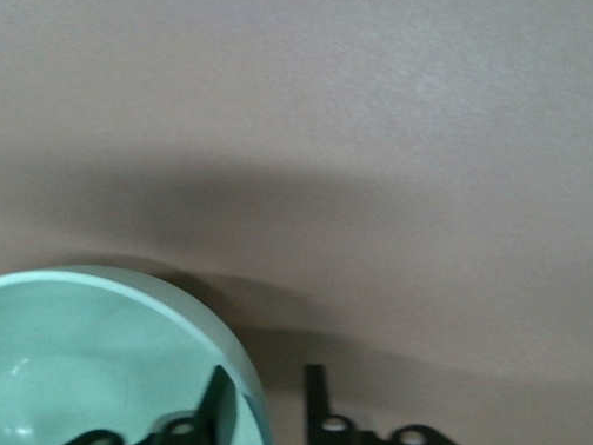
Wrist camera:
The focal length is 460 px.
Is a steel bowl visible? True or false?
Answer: false
Is the spot at pixel <61, 50> at less than 10 in from the camera? True or false?
Answer: true
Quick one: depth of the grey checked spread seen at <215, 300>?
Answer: I can't find the grey checked spread in this picture.
What's the camera depth reading for the spot at pixel <314, 13>?
Answer: I'd say 6.5 in.
